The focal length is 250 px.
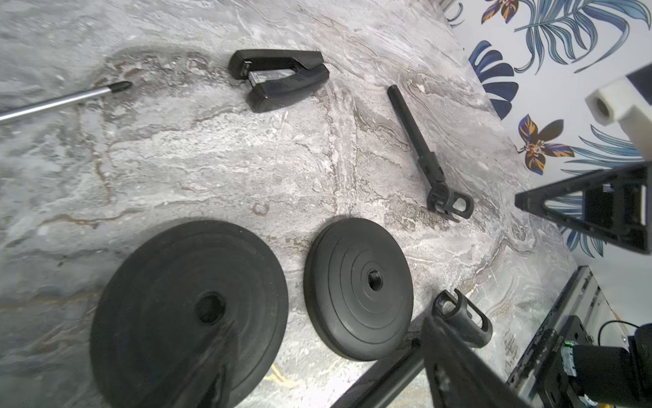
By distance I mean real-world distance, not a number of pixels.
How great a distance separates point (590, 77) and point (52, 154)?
82.3 cm

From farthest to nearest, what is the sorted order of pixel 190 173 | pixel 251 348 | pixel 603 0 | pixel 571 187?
pixel 603 0 > pixel 571 187 > pixel 190 173 > pixel 251 348

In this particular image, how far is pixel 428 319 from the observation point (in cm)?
9.4

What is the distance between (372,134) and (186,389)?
0.970 ft

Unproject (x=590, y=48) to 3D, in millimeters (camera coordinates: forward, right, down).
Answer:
(485, 546, -301)

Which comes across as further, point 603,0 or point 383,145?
point 603,0

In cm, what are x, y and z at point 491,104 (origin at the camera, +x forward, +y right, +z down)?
(58.4, 40.2, -22.6)

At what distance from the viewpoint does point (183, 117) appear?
0.662 ft

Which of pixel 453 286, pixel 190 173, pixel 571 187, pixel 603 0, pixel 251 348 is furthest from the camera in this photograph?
pixel 603 0

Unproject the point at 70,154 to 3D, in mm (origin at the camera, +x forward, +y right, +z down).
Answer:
(159, -160, -29)

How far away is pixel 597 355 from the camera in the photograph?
1.084ft

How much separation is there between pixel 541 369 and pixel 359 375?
29.2 centimetres

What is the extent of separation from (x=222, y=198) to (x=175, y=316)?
0.081 meters

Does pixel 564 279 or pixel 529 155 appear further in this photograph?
pixel 529 155

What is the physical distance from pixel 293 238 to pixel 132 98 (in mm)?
158

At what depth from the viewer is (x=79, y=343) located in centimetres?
14.0

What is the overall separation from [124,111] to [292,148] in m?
0.130

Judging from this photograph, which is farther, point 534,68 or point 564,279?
point 534,68

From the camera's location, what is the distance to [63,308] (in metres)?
0.141

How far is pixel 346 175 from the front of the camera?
0.270 metres

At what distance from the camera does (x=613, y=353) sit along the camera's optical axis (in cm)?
32.0

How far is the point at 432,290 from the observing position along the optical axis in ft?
0.925

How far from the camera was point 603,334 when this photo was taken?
0.458 metres
